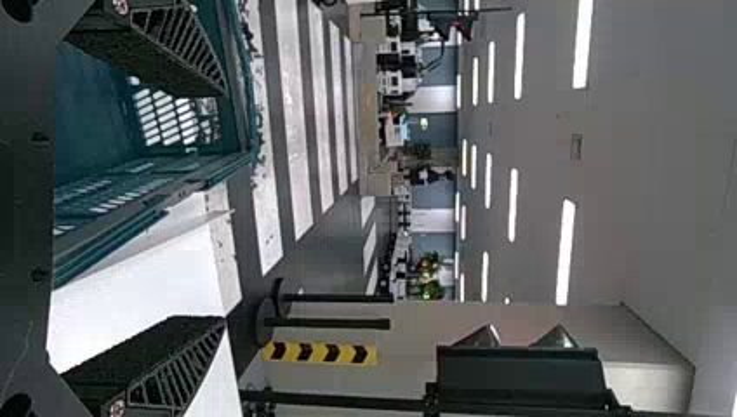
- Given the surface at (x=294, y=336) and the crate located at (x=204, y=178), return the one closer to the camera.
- the crate located at (x=204, y=178)
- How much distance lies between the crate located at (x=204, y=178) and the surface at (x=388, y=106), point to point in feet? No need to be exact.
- 31 ft
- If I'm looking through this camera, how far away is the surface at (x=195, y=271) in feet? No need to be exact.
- 2 ft
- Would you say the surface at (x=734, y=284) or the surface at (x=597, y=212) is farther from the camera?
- the surface at (x=597, y=212)
